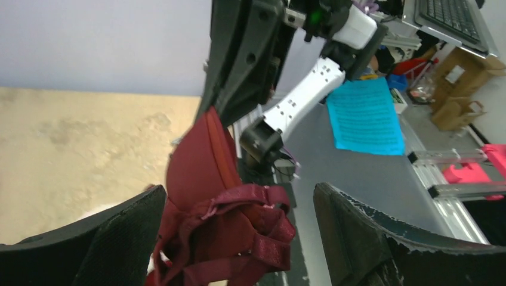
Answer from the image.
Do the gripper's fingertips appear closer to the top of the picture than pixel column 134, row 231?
yes

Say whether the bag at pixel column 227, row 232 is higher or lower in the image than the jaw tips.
lower

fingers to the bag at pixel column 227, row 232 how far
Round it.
3 centimeters

